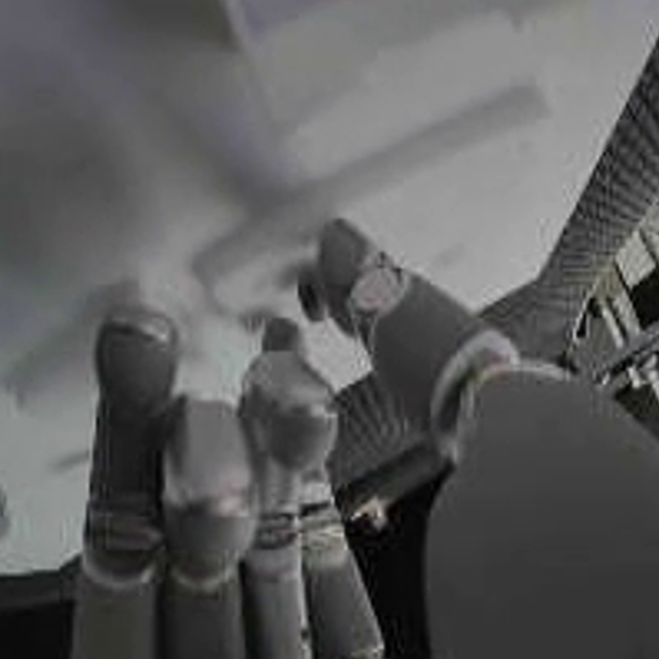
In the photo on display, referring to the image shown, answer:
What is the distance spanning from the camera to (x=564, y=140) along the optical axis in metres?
0.154

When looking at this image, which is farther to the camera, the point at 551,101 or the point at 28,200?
the point at 551,101

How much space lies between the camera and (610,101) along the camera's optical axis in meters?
0.143

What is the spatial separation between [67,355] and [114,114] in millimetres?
72

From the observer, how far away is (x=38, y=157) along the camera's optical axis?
0.078m

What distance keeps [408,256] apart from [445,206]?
2.3 centimetres

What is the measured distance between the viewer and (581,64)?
0.397 ft

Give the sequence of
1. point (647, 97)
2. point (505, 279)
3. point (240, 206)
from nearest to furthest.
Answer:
1. point (240, 206)
2. point (647, 97)
3. point (505, 279)

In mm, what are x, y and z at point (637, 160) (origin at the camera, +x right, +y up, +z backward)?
(166, 82, -204)

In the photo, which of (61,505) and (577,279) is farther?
(577,279)

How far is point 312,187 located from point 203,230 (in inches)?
1.24

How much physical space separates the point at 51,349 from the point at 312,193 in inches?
3.37

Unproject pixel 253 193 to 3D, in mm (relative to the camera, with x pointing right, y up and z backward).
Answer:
(-20, 29, -117)

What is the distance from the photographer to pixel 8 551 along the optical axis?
0.209m

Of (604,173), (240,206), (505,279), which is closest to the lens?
(240,206)

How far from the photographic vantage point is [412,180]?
12.7 centimetres

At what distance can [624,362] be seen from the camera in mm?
1168

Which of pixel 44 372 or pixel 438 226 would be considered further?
pixel 438 226

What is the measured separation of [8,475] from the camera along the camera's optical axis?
0.156m

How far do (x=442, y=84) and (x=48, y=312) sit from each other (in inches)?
4.55

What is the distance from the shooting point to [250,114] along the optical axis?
0.316 feet

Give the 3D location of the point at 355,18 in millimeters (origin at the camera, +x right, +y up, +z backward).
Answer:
(4, 52, -86)

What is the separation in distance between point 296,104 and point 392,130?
32 millimetres
